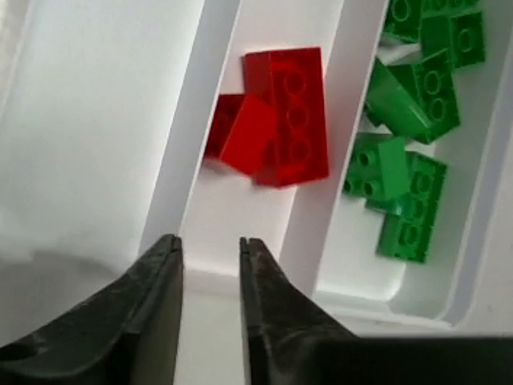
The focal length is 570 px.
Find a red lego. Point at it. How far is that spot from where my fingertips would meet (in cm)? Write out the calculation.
Where the fingertips would meet: at (211, 250), depth ≈ 14.9 cm
Red lego: at (287, 77), depth ≈ 26.6 cm
Forward = object depth − fingertip depth = 26.6 − 14.9 = 11.7 cm
Right of the fingertips ≈ 3.1 cm
Down from the fingertips ≈ -6.7 cm
Straight-line distance = √(forward² + right² + down²) = √(11.7² + 3.1² + (-6.7)²) = 13.8 cm
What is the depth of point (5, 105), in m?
0.218
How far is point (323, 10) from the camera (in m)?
0.299
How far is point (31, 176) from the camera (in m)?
0.228
